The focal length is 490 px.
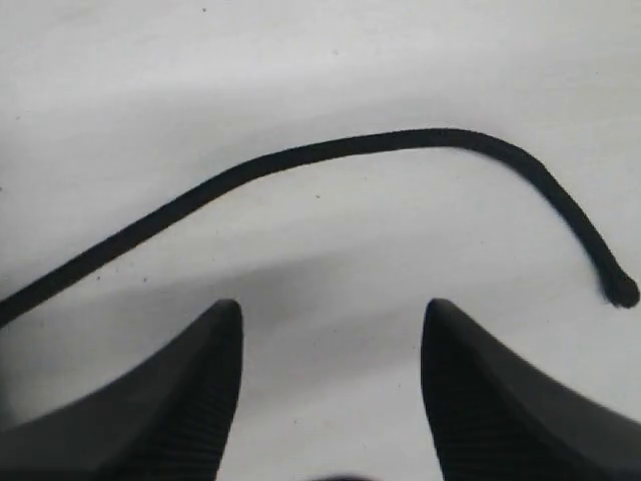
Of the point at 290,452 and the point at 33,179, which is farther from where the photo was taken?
the point at 290,452

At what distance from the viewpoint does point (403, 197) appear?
0.600 ft

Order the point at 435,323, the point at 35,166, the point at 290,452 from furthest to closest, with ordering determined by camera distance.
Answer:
the point at 290,452
the point at 35,166
the point at 435,323

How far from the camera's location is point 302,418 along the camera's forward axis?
0.628 feet

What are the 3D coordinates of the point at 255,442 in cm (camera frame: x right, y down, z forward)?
(-2.4, 8.4, 18.9)

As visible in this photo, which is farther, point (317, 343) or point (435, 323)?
point (317, 343)

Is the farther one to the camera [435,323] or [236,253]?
[236,253]

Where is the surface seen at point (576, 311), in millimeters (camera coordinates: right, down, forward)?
(107, 37, 207)

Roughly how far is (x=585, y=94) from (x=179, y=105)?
150mm

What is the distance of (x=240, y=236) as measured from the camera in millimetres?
174

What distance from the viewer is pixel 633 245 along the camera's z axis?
0.206 m

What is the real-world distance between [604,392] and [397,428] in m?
0.095

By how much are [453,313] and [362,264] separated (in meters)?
0.076

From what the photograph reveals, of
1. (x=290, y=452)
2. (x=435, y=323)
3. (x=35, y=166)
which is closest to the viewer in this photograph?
(x=435, y=323)

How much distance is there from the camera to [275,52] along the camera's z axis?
165 mm

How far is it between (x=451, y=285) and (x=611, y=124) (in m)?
0.088

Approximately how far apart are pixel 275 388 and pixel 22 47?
141mm

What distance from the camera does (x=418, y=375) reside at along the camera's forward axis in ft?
0.651

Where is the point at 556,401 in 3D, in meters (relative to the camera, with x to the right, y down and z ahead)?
(0.035, 0.027, 0.074)

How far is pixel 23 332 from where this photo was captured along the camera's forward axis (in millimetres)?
164

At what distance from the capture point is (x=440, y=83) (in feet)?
0.584

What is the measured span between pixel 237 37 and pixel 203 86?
19 millimetres

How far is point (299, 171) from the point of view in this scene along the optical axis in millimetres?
173
